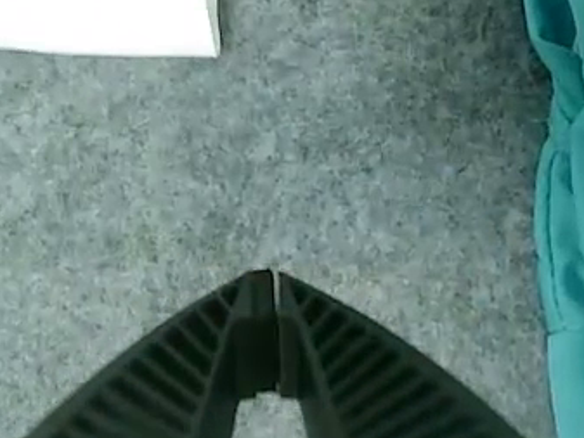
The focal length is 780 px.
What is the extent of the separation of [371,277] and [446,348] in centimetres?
2.6

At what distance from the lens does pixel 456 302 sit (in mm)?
204

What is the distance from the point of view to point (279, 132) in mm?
209

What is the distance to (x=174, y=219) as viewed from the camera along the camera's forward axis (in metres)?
0.214

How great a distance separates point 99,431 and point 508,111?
5.54 inches

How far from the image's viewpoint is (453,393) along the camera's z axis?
10.1 centimetres

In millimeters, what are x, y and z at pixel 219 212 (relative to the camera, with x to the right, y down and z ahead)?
(-20, -2, 212)

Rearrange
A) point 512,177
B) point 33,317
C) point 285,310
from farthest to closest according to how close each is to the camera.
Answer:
1. point 33,317
2. point 512,177
3. point 285,310

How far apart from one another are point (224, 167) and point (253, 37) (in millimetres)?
36

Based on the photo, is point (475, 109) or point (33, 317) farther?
point (33, 317)

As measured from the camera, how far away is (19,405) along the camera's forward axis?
0.225 m

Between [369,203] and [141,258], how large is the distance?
0.064 m

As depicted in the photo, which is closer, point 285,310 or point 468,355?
point 285,310

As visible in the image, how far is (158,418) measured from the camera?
0.099 meters

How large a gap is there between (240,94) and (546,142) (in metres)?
0.081

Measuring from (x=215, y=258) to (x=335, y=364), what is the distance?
10.6 cm

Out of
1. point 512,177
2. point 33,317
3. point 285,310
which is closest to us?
point 285,310

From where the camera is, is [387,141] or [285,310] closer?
[285,310]

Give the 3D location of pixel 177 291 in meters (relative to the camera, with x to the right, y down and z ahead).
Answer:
(-0.031, 0.020, 0.215)

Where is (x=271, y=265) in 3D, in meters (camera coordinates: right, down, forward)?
(-0.006, 0.012, 0.211)

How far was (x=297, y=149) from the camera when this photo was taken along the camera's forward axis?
8.19 inches

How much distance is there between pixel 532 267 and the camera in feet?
0.659

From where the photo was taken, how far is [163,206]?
214 mm
